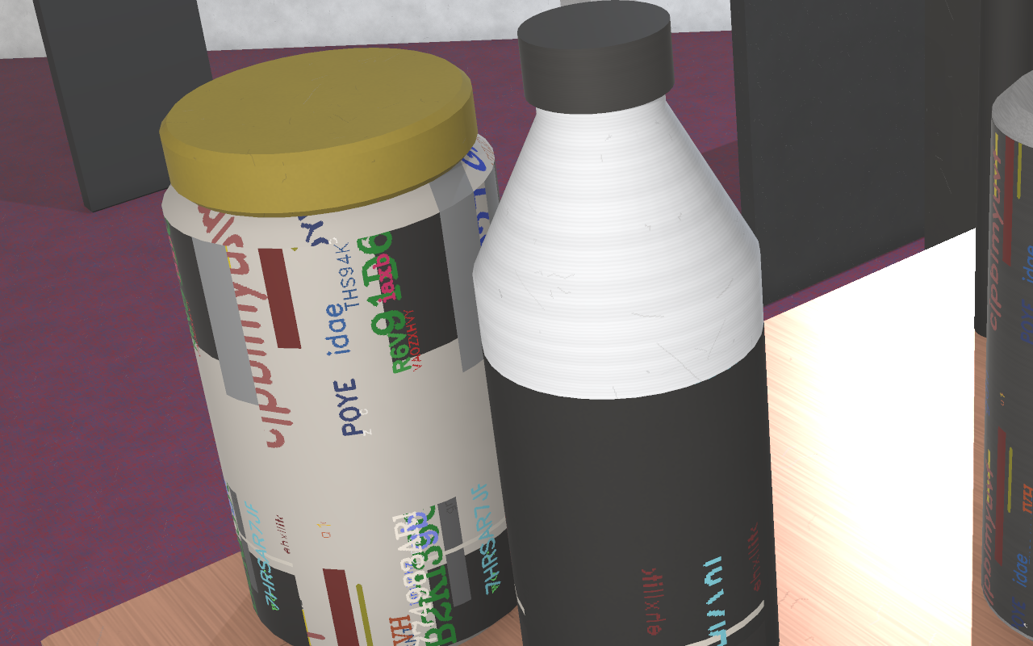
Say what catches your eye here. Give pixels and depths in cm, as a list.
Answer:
- jar (345, 340): 37.2 cm

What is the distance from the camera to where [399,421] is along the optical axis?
0.384m

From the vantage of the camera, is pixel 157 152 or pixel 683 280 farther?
pixel 157 152

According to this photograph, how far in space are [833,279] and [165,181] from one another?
1.394 metres

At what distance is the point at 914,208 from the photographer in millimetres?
2707

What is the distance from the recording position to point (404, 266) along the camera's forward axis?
369mm

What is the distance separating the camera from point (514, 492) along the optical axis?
1.171 ft

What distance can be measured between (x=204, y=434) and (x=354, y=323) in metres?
2.114

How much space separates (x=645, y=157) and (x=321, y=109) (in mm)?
92

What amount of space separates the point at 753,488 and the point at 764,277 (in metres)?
2.243

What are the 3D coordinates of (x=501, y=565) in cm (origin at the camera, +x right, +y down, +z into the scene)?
(-0.4, 6.1, 41.7)

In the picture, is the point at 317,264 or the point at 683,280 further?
the point at 317,264

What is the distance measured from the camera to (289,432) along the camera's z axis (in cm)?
38.5

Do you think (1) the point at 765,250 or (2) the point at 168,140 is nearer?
(2) the point at 168,140

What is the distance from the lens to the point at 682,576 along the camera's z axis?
0.349 metres

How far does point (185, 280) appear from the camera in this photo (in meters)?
0.386

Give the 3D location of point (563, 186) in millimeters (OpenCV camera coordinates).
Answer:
(9, -27, 323)

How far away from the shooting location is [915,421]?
1.622ft
